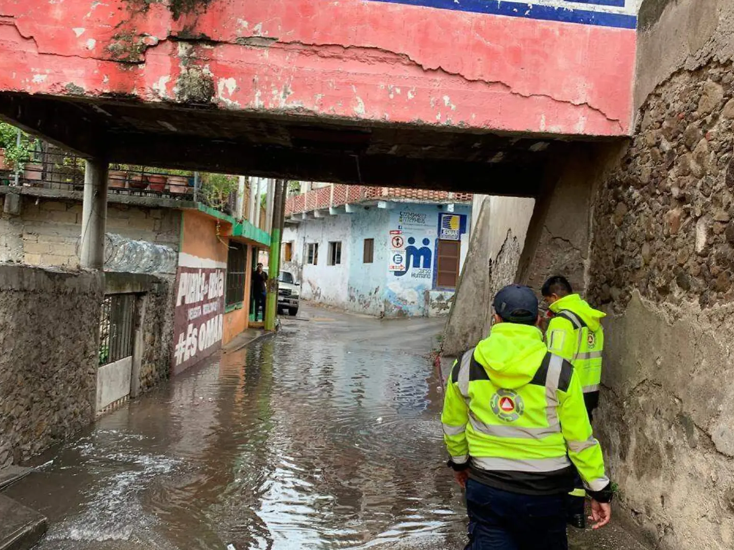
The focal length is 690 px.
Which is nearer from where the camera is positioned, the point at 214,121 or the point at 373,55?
the point at 373,55

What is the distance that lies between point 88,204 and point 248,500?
14.4ft

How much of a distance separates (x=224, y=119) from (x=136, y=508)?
337 cm

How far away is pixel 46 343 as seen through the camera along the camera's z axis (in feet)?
21.5

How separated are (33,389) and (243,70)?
345 centimetres

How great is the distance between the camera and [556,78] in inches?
204

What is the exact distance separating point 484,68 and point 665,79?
129cm

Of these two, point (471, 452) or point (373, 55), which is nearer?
point (471, 452)

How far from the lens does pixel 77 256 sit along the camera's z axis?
11.7 metres

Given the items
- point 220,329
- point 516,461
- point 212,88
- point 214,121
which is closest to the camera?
point 516,461

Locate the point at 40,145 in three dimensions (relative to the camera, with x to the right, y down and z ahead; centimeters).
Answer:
(-547, -218, 1199)

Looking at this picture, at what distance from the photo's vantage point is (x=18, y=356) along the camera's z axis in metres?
6.02

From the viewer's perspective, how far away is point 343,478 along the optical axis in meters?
6.18

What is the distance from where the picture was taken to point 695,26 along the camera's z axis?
4255mm

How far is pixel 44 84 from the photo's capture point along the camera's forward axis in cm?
511

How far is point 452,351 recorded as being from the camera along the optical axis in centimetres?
1414

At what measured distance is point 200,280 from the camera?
42.7 ft

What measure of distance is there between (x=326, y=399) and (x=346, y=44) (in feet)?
19.0

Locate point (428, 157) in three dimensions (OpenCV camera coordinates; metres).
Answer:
(0.69, -1.32, 7.78)

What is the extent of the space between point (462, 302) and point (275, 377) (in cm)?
481

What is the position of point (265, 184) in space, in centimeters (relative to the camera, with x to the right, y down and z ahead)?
(-345, -310, 2387)

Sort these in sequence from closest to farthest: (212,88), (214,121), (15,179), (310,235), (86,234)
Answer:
1. (212,88)
2. (214,121)
3. (86,234)
4. (15,179)
5. (310,235)
